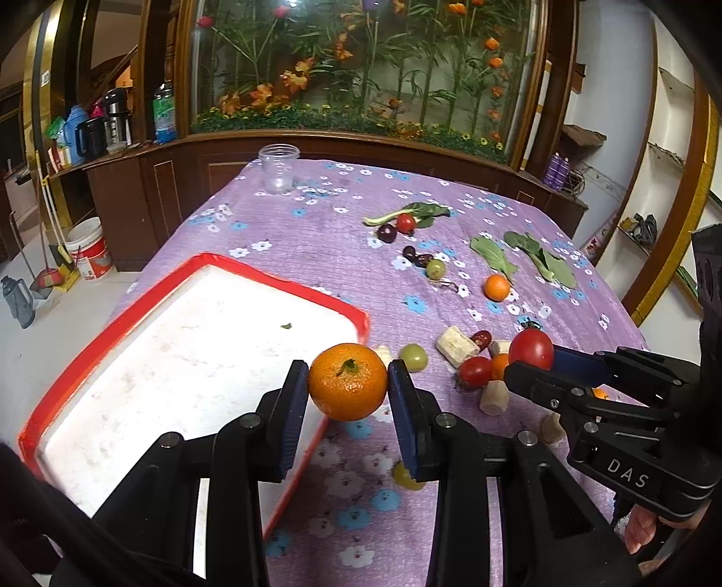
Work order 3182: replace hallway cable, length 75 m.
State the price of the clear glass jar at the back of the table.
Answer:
Can't tell from the photo.
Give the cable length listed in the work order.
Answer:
75 m
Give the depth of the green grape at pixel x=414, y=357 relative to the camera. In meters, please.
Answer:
0.232
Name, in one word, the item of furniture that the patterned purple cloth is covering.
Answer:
Table
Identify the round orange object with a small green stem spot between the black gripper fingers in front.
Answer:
It is an orange citrus fruit, like a mandarin.
